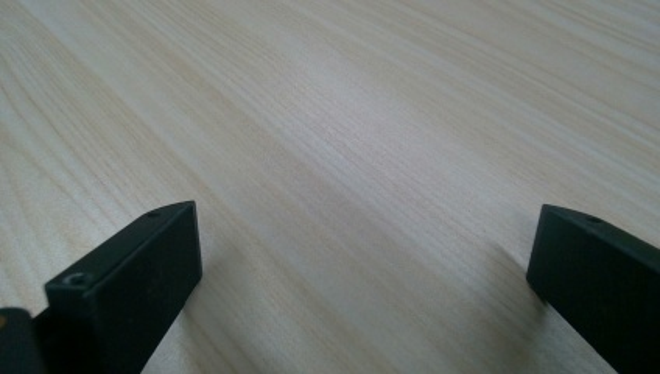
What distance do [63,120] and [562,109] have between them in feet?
0.594

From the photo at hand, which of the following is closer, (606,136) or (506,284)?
(506,284)

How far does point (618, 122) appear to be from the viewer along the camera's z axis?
11.9cm

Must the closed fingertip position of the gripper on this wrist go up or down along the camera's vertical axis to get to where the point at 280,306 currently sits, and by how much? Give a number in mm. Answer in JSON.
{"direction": "down", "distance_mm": 26}

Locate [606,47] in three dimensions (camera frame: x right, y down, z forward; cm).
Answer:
(11.3, -5.7, 13.7)

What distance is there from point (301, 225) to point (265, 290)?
0.021 meters

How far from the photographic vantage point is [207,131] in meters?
0.118

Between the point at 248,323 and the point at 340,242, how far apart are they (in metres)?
0.033

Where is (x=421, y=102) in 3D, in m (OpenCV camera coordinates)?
(0.034, -0.031, 0.124)

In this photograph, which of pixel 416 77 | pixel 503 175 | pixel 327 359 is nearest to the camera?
pixel 327 359

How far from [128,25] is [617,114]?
19.7cm

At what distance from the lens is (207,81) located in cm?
12.9

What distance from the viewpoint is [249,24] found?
0.475ft

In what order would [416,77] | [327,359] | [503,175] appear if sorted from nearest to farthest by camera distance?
1. [327,359]
2. [503,175]
3. [416,77]

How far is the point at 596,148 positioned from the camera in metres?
0.114

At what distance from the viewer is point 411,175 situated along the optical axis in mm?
110

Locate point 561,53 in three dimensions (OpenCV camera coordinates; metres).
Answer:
(0.093, -0.054, 0.135)

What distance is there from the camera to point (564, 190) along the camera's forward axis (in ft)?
0.349

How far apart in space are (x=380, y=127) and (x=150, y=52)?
0.099 metres

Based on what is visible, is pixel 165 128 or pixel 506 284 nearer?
pixel 506 284

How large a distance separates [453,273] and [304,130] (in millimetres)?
66

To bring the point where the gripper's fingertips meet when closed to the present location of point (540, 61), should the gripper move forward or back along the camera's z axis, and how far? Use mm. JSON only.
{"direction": "forward", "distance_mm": 21}

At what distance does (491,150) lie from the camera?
0.373 ft

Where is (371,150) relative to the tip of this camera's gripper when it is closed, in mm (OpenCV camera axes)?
(5, -19, 2)

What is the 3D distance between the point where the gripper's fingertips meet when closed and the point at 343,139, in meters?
0.023

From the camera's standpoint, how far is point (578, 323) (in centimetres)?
6.5

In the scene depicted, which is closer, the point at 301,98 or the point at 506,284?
the point at 506,284
